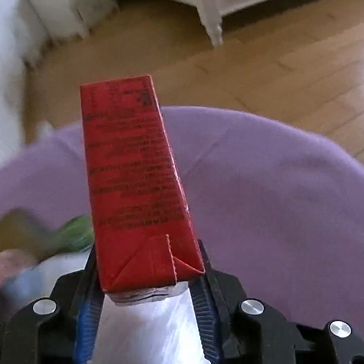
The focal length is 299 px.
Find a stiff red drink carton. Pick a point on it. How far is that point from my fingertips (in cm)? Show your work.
Where the fingertips would meet: pixel (146, 263), depth ≈ 12.9 cm
Stiff red drink carton: pixel (137, 187), depth ≈ 10.4 cm
Forward = object depth - fingertip depth = 10.4 - 12.9 = -2.5 cm
Right of the fingertips ≈ -0.3 cm
Down from the fingertips ≈ -3.4 cm
Straight-line distance = sqrt(forward^2 + right^2 + down^2) = sqrt((-2.5)^2 + (-0.3)^2 + (-3.4)^2) = 4.2 cm
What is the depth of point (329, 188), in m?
0.183
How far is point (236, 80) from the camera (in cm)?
125.7
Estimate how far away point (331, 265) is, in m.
0.155
